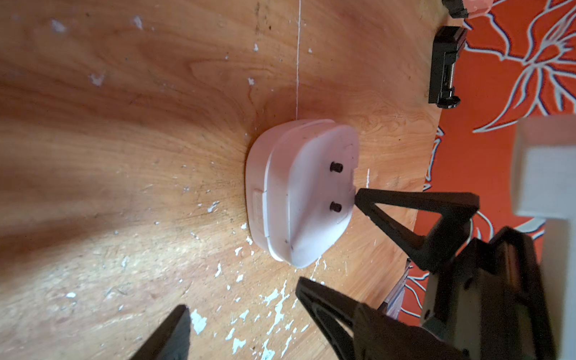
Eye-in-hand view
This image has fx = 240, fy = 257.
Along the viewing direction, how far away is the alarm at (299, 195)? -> 153mm.
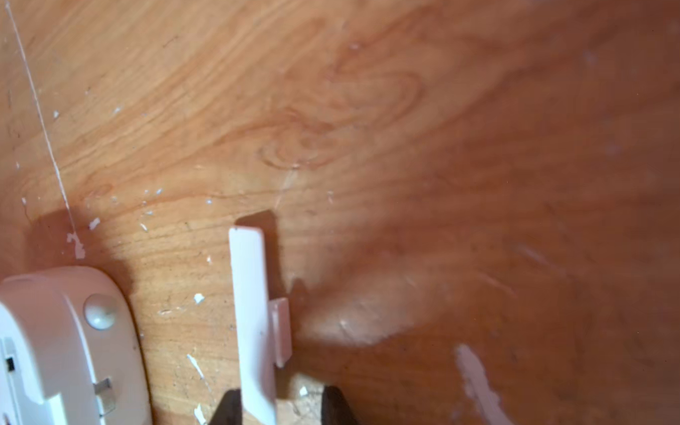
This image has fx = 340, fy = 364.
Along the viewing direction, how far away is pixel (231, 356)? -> 116mm.
